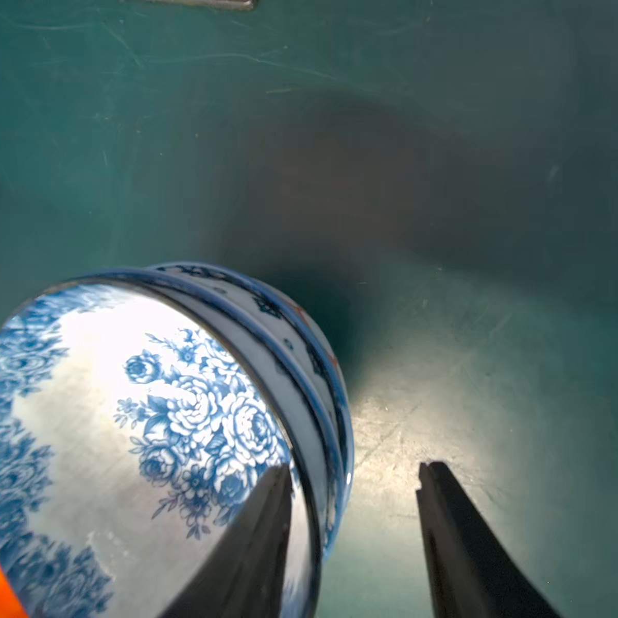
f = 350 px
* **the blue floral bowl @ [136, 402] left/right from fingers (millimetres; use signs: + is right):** -86
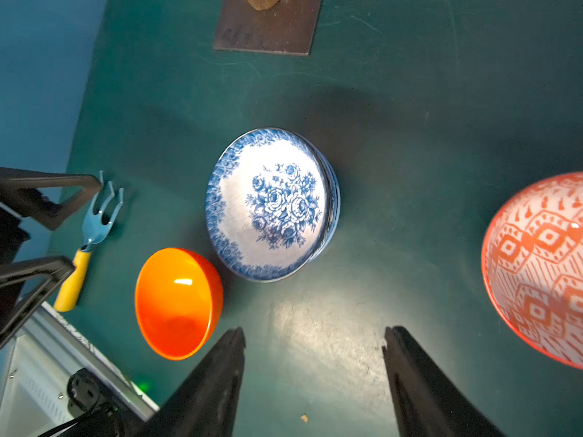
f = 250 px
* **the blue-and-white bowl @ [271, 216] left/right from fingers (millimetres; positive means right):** -40
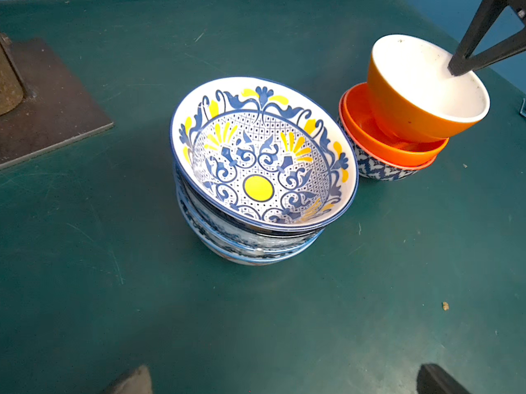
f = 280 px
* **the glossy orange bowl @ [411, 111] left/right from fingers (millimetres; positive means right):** 105
